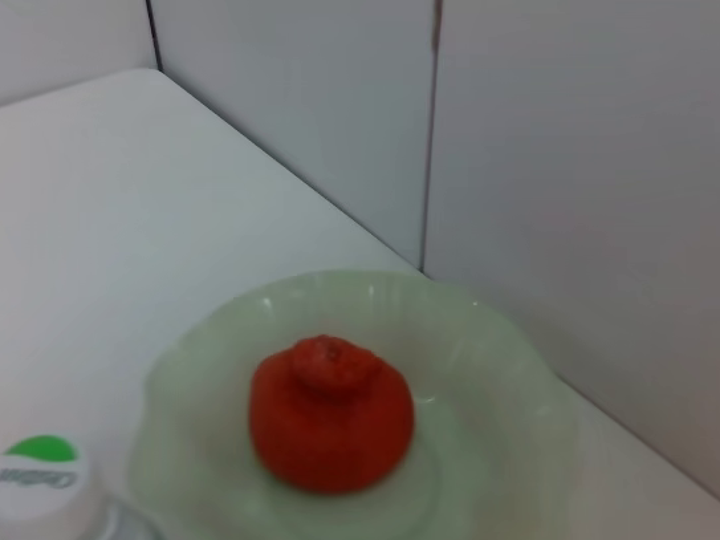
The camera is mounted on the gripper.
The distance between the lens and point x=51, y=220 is 23.7 inches.
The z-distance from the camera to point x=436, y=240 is 21.0 inches.
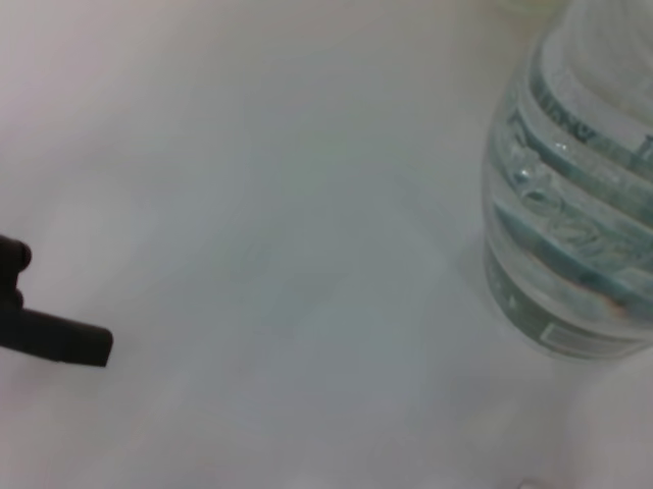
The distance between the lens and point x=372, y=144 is 9.3 inches.
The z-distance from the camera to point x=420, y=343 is 8.4 inches.
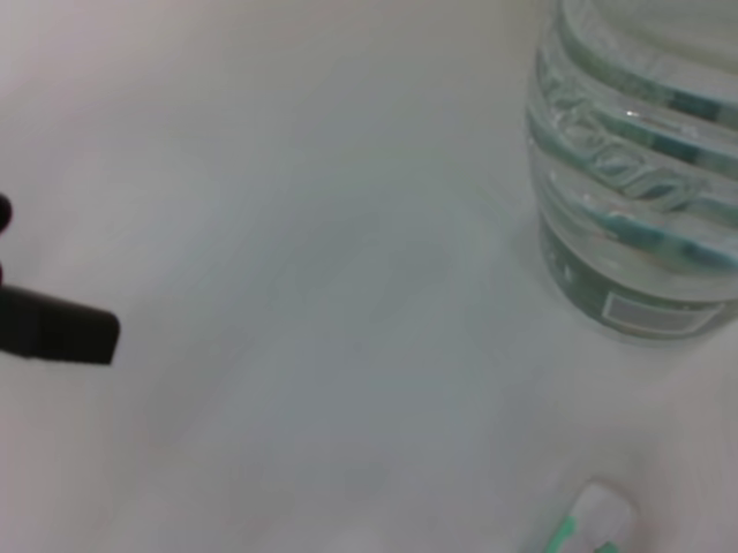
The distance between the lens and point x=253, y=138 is 9.7 inches.
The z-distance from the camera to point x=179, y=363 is 9.2 inches.
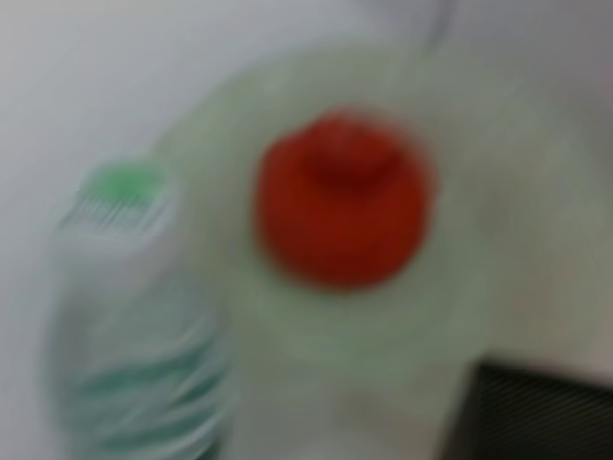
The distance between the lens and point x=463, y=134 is 17.8 inches.
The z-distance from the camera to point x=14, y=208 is 16.4 inches.
